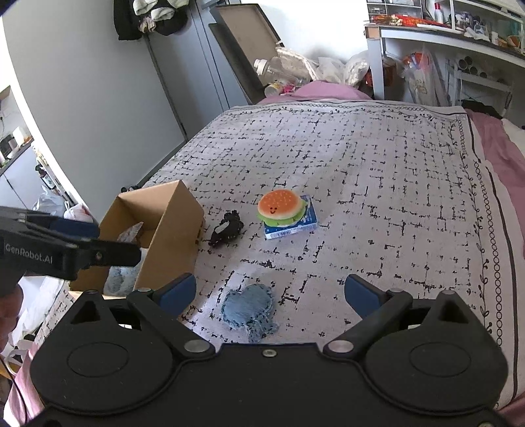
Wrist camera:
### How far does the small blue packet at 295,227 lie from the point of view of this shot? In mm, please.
327 millimetres.

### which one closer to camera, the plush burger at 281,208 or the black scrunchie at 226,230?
The plush burger.

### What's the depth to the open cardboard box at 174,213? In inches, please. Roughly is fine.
13 inches.

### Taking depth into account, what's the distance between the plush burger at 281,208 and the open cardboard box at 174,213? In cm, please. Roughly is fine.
15 centimetres.

